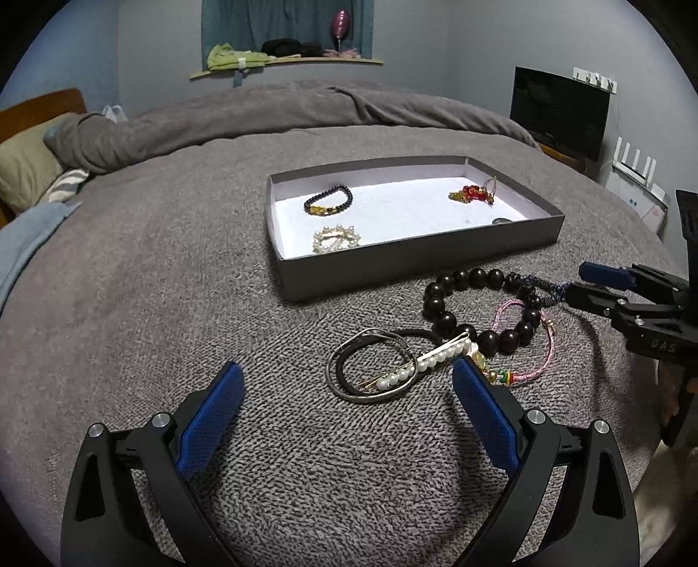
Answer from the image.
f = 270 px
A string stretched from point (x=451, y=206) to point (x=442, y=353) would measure 8.4 in.
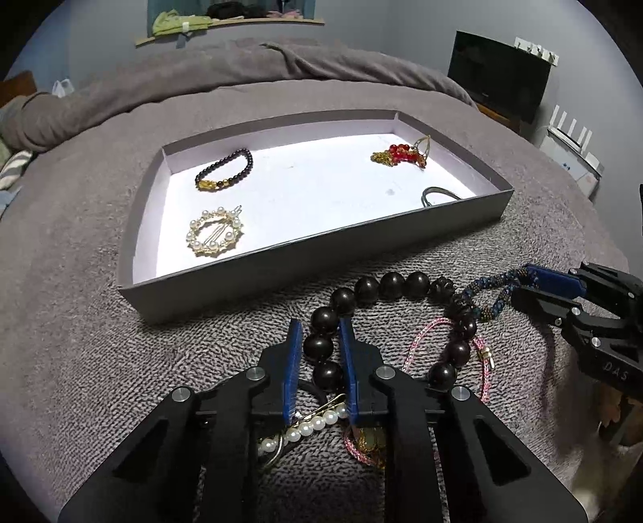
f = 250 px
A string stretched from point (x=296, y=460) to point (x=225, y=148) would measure 10.6 in.
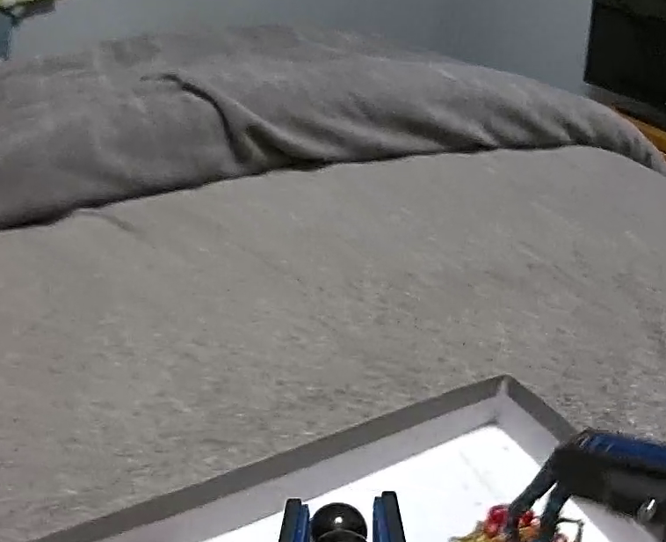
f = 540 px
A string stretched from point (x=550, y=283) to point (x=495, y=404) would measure 7.7 in.
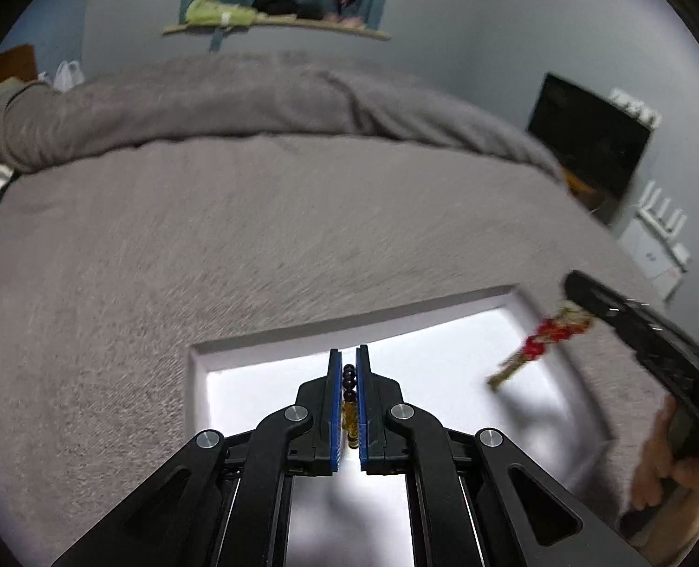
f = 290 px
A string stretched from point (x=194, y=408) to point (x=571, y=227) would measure 27.2 in.
